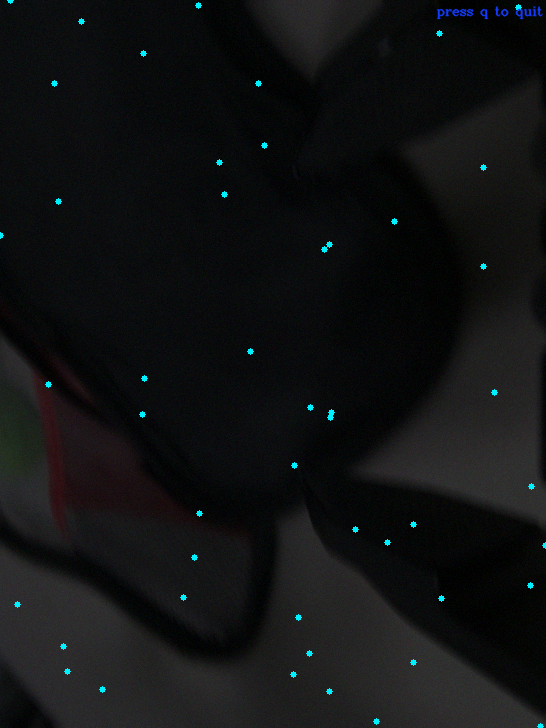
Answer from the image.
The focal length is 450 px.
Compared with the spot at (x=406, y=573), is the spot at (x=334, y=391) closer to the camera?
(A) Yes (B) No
B

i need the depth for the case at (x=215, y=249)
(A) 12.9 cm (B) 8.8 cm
A

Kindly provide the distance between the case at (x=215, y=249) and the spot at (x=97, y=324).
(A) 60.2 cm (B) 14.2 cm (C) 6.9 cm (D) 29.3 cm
C

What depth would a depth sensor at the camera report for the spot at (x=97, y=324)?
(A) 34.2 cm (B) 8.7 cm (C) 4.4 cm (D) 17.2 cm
D

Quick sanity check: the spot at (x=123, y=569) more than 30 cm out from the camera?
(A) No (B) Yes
A

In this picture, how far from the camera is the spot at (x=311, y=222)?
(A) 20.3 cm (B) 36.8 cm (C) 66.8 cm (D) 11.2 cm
D

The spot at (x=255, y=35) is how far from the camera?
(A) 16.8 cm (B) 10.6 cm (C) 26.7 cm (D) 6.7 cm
B

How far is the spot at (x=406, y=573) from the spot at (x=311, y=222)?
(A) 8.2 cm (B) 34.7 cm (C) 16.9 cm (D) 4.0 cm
A

